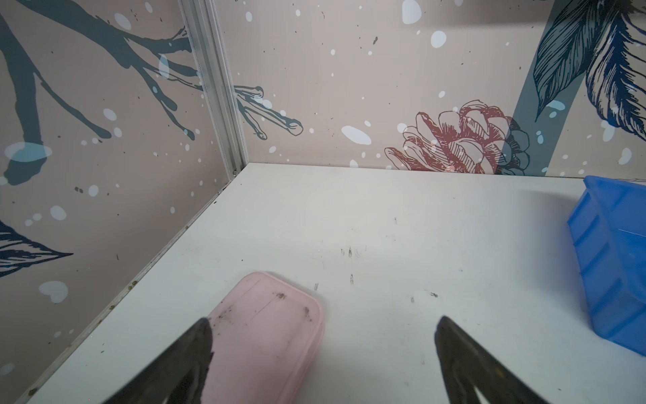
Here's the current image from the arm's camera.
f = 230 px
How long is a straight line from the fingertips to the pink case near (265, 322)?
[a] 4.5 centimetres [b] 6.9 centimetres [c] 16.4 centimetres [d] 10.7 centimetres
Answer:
d
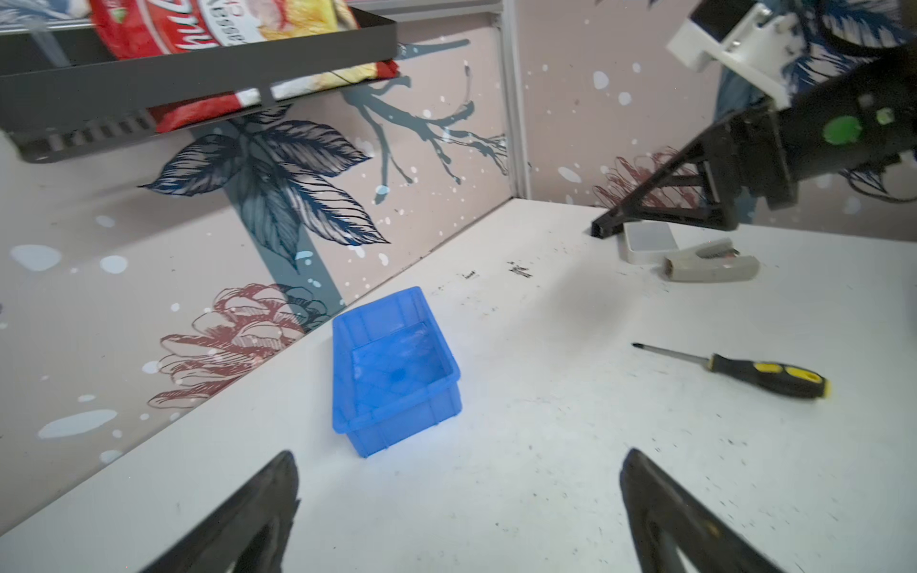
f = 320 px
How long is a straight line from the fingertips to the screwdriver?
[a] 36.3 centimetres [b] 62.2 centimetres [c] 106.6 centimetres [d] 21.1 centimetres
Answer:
a
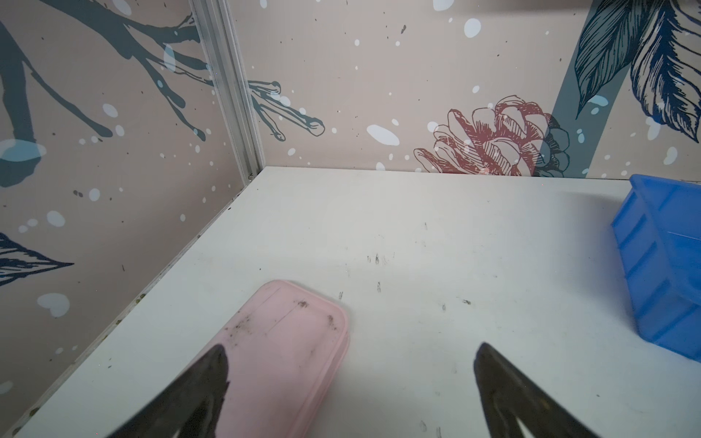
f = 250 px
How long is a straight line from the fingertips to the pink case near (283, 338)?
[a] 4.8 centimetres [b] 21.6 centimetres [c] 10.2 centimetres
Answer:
c
